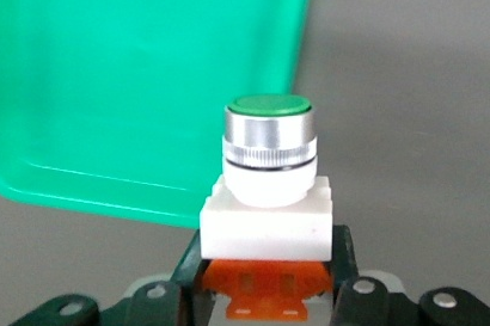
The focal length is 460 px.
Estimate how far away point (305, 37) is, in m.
0.410
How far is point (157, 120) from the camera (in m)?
0.433
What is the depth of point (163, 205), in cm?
44.5
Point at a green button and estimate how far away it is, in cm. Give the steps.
Position in the image: (257, 105)
Edge pixels: (228, 105), (311, 105)
Apparent size = 311 - 228 = 83 px
Real size ~ 2.4 cm
Distance from the camera = focal length * real size / apparent size = 460 * 2.4 / 83 = 13.3 cm
